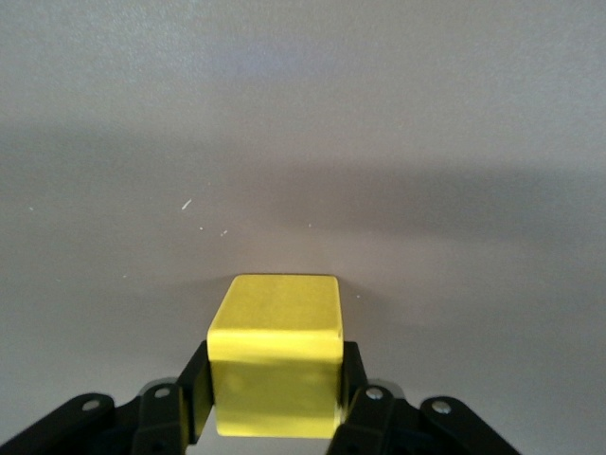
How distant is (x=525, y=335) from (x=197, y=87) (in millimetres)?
192

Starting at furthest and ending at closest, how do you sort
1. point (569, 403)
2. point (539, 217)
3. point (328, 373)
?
point (569, 403)
point (539, 217)
point (328, 373)

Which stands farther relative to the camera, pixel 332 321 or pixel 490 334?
pixel 490 334

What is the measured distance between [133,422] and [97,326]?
0.102 meters

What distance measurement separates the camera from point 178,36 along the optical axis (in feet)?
0.484

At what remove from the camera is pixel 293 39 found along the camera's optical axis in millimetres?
146

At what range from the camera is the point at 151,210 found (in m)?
0.170

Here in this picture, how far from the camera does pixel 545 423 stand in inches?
7.66

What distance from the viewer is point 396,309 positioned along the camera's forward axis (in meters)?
0.179

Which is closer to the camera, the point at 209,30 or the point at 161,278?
the point at 209,30

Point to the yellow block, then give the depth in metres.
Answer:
(275, 368), 0.132 metres

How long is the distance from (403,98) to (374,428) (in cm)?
12.2

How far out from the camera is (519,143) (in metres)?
0.153

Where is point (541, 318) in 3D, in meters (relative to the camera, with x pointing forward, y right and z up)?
(0.176, 0.115, -0.043)

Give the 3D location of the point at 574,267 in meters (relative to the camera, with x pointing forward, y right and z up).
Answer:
(0.168, 0.125, -0.018)

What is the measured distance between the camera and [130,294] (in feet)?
0.604

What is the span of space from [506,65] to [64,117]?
0.614ft

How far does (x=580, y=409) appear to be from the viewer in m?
0.191
